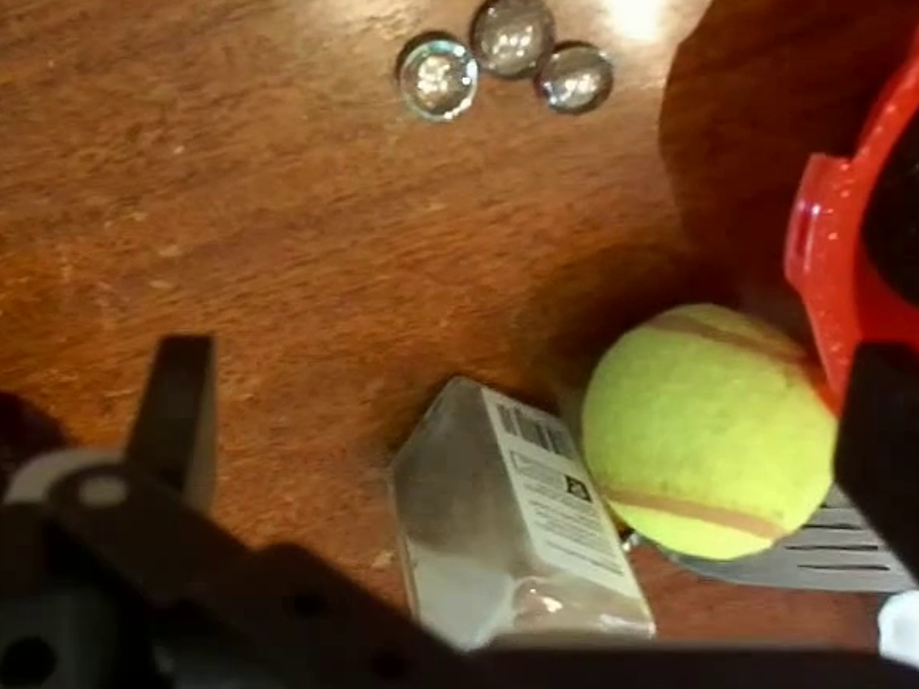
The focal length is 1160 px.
Q1. is the ball left or right of the bottle in this picture? Answer in JSON.
A1. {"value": "right"}

Q2. Based on the image, is the ball more than 78 mm across? Answer in JSON.
A2. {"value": false}

Q3. Which way, up or down in the image, would the ball have to slide to end up at the bottle? Answer in JSON.
A3. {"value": "down"}

